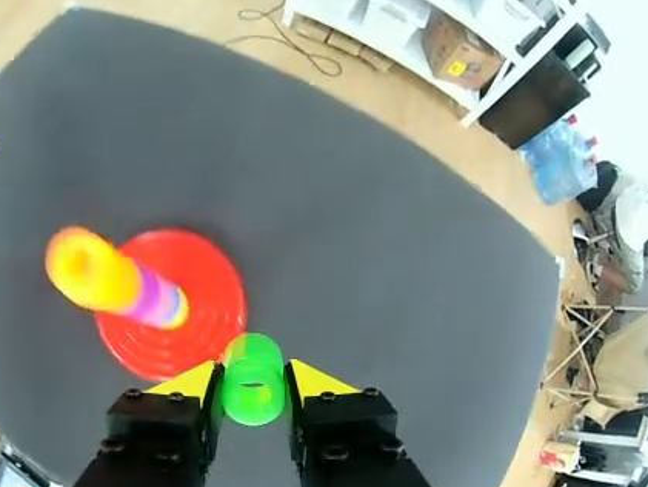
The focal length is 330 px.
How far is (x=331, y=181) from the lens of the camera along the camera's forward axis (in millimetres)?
431

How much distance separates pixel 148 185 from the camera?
0.357 meters

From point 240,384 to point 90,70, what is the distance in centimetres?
54.1

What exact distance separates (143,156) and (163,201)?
0.237 ft

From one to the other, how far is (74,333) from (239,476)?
0.263 meters

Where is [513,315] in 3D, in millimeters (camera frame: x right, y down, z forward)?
(329, 117, 481)

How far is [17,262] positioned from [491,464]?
30.77 inches

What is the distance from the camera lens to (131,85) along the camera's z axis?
38.0cm

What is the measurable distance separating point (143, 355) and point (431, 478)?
1.420 feet

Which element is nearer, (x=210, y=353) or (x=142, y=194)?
(x=210, y=353)

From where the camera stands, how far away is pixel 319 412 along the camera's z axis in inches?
3.13

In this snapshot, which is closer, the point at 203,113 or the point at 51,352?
the point at 51,352

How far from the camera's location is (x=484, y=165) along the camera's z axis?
1.521 meters

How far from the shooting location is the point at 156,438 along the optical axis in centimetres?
6.1

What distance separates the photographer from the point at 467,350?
0.436 meters

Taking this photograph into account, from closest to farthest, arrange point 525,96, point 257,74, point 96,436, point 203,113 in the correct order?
point 96,436 → point 203,113 → point 257,74 → point 525,96

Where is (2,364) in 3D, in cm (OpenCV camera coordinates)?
(-39.9, 15.9, 23.7)

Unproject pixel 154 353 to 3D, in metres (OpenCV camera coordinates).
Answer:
(-0.174, 0.117, 0.294)

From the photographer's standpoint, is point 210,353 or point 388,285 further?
point 388,285

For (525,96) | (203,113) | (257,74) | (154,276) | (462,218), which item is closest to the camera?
(154,276)

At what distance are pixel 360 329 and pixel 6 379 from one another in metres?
0.473

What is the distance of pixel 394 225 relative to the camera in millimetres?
444

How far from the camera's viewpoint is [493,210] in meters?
0.518
